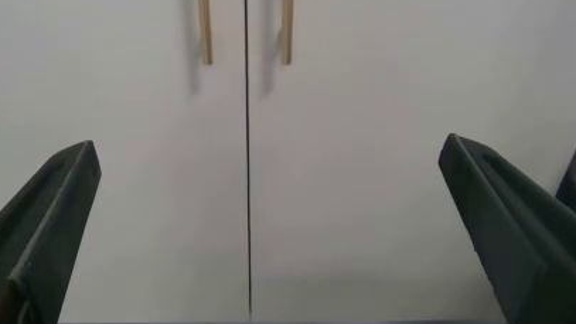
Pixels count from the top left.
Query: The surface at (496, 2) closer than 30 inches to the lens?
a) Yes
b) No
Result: a) Yes
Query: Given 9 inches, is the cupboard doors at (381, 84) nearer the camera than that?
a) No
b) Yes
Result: a) No
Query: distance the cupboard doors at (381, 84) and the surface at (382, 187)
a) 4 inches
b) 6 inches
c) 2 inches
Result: b) 6 inches
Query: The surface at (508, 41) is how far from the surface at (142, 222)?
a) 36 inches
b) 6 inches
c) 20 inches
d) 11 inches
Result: c) 20 inches
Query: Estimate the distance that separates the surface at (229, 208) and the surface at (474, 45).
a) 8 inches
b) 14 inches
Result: b) 14 inches
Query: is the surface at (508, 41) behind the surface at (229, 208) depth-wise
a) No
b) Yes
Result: a) No
